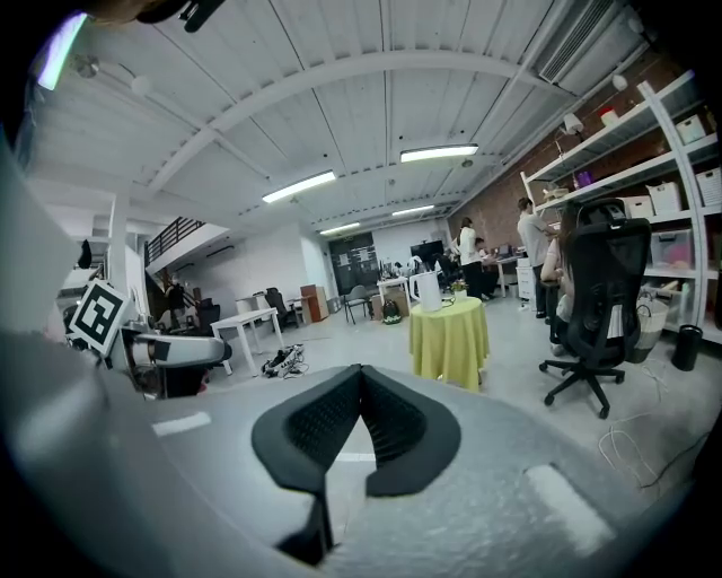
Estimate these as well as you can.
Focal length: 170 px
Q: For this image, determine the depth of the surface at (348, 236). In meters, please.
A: about 5.101 m
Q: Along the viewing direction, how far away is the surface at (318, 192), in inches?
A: about 120.1 in
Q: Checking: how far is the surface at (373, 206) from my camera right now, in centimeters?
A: about 456.0 cm
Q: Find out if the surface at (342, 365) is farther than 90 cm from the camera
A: yep
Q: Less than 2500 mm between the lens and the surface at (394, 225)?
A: nope
